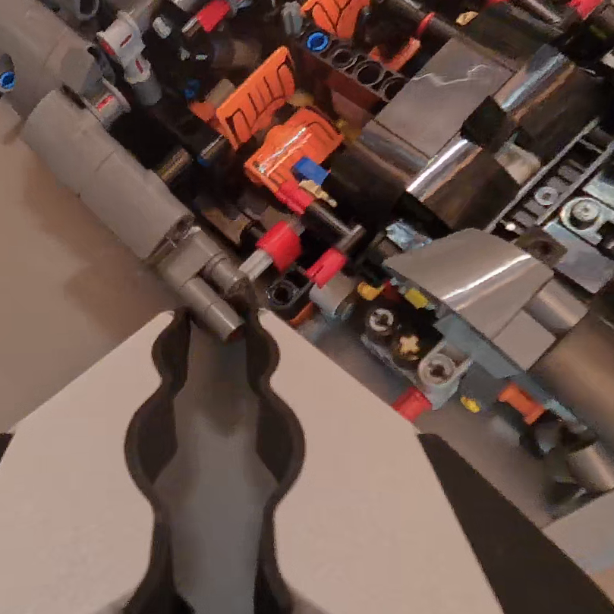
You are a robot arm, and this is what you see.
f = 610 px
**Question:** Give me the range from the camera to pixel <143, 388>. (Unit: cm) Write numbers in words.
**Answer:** ten centimetres

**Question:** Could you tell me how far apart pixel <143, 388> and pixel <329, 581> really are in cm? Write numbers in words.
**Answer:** five centimetres

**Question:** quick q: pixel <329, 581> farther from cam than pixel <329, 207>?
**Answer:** no

